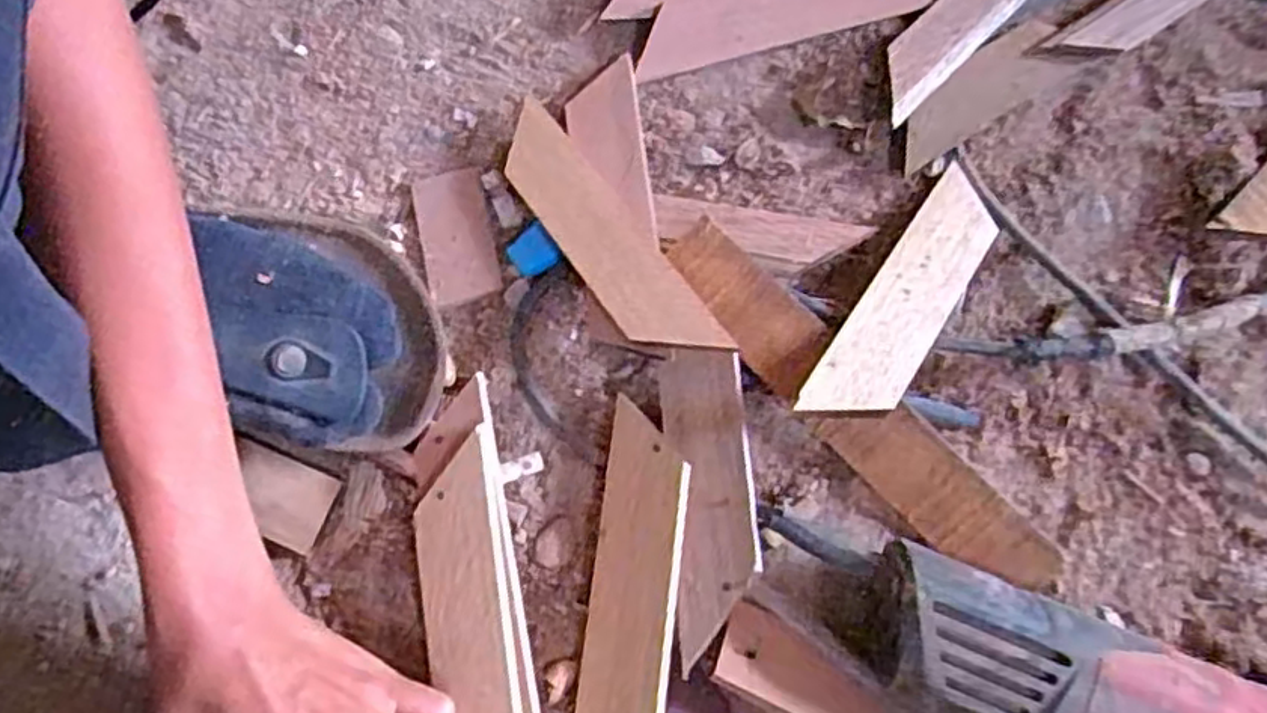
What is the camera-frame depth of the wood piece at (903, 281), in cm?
40.9
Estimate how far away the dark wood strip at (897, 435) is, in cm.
40.0
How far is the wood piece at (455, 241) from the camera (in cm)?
44.4
